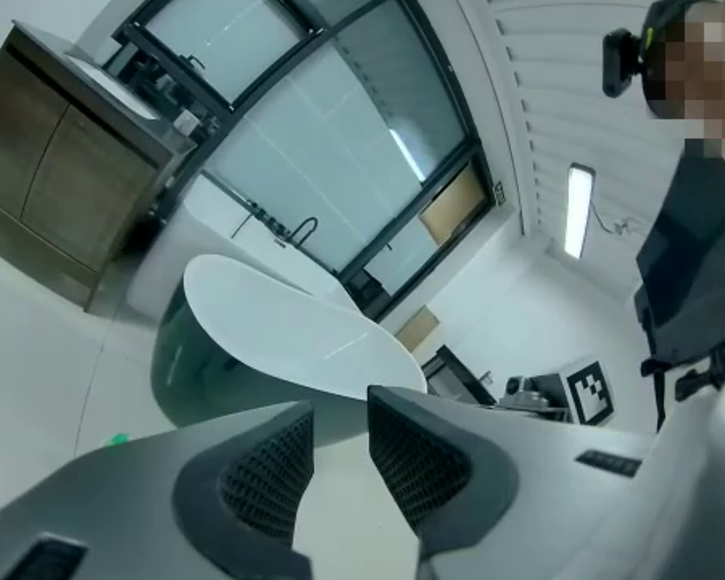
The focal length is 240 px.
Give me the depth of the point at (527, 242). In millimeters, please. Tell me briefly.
Seen from the camera, the point at (527, 242) lies at a depth of 2914 millimeters.
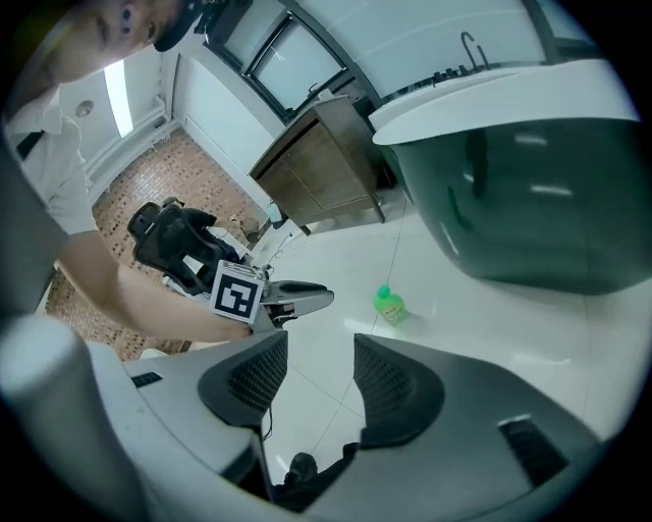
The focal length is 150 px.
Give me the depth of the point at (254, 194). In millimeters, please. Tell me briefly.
Seen from the camera, the point at (254, 194) lies at a depth of 2280 millimeters.
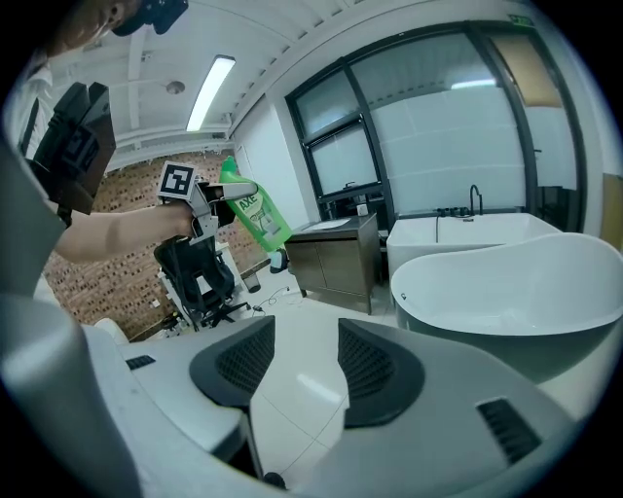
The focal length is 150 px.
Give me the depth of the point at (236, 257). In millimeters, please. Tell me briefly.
Seen from the camera, the point at (236, 257) lies at a depth of 2433 millimeters.
